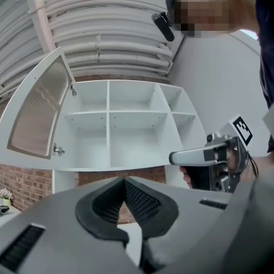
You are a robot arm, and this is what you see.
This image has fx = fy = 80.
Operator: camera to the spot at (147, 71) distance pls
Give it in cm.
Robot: Along the camera's viewing axis, the spot at (147, 71) is 121.5 cm out.
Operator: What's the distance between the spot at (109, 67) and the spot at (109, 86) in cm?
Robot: The spot at (109, 86) lies at a distance from the spot at (109, 67) of about 65.4 cm.
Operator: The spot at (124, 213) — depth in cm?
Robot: The range from the camera to the spot at (124, 213) is 50.4 cm.
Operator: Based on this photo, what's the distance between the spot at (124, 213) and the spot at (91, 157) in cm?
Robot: Taking depth into account, the spot at (124, 213) and the spot at (91, 157) are 49.3 cm apart.
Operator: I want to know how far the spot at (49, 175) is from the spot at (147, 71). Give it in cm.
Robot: Measured in 3D, the distance from the spot at (49, 175) to the spot at (147, 71) is 186.4 cm.
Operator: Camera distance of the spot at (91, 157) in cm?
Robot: The z-distance from the camera to the spot at (91, 157) is 55.9 cm.
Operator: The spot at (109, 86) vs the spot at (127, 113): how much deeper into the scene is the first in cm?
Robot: Compared with the spot at (127, 113), the spot at (109, 86) is farther from the lens by 11.4 cm.
